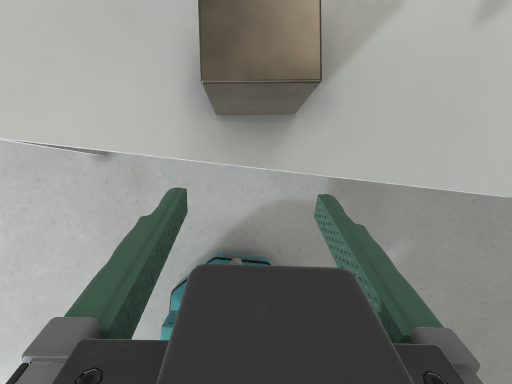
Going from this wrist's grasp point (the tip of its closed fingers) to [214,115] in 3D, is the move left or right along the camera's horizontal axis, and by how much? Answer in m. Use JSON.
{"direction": "left", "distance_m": 0.036}

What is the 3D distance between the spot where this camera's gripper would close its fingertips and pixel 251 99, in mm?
80

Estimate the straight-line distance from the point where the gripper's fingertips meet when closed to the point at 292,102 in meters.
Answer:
0.09

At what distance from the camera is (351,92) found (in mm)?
250

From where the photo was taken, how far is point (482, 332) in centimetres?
111.8

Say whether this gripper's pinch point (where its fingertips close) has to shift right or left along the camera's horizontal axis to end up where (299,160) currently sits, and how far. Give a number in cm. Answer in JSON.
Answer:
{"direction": "right", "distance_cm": 4.3}

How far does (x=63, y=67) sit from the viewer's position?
9.31 inches

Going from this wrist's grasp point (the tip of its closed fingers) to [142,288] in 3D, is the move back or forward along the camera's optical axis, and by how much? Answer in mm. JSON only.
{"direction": "back", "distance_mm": 74}

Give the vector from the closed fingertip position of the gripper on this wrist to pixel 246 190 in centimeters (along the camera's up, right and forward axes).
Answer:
(1.3, -3.5, 87.2)

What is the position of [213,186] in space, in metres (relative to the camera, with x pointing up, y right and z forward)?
(0.021, -0.165, 1.034)

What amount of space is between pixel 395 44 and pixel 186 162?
87.1cm

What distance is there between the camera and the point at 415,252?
108.6 centimetres

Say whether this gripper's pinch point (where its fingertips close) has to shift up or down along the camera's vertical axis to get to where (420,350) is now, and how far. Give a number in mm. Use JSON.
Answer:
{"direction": "down", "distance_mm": 28}

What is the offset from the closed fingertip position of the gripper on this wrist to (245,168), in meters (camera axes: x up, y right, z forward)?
(0.099, -0.039, 0.867)

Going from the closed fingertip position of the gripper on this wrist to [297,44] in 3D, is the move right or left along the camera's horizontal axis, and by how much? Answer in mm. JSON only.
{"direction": "right", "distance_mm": 28}

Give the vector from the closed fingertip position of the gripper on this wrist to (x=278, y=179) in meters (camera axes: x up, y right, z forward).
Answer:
(0.056, 0.091, 0.876)

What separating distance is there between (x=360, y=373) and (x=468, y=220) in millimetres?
1366

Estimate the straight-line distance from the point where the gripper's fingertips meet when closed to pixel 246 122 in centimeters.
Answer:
10.6

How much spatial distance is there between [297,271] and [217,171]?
1.00 metres

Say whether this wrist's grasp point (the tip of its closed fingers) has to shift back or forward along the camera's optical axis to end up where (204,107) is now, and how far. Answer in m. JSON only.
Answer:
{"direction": "forward", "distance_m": 0.076}
